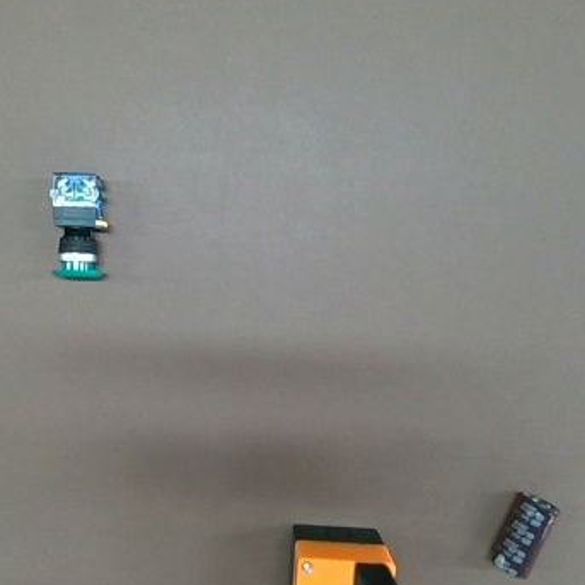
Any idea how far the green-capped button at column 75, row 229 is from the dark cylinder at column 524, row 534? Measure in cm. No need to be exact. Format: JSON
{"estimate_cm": 42}
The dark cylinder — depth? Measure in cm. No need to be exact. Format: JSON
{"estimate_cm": 51}
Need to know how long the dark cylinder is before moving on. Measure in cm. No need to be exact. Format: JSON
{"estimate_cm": 6}
